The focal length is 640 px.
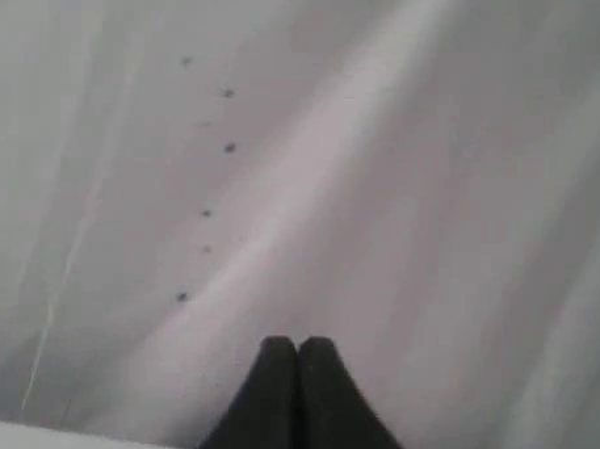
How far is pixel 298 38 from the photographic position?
63.9 cm

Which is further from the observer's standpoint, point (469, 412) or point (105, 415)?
point (469, 412)

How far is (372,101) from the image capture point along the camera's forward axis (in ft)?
2.231

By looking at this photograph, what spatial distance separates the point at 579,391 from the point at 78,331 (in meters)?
0.671

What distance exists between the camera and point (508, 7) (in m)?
0.694

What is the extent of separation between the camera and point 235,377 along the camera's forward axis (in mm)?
739

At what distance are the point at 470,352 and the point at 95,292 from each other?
466 mm

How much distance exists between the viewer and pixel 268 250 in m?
0.702

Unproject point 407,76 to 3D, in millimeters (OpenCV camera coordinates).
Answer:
(114, -156, 683)

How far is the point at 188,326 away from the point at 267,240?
0.127 metres

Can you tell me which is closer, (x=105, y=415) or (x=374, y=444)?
(x=374, y=444)

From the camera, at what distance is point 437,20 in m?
0.671

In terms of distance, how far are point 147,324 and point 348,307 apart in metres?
0.228

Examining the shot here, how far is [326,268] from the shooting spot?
728 mm

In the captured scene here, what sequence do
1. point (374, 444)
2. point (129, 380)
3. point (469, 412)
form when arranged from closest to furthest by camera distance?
point (374, 444), point (129, 380), point (469, 412)

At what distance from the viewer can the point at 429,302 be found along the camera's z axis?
2.572 ft

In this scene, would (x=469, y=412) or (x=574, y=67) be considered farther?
(x=469, y=412)

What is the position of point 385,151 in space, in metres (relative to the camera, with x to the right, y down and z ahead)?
(0.093, -0.079, 0.702)

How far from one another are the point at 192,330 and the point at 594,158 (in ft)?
1.688

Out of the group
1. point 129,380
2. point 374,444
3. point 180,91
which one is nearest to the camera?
point 374,444

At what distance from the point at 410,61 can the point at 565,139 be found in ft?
0.741

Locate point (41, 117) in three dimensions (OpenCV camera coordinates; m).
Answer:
(-0.241, -0.100, 0.600)

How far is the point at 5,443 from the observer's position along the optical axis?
656 mm
